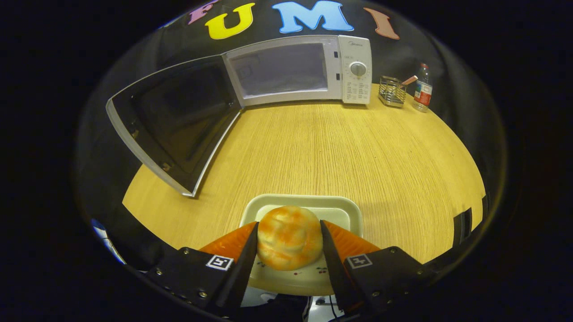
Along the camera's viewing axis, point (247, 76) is 33 cm out.
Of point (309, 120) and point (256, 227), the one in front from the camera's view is point (256, 227).
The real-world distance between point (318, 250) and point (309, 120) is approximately 30 cm.
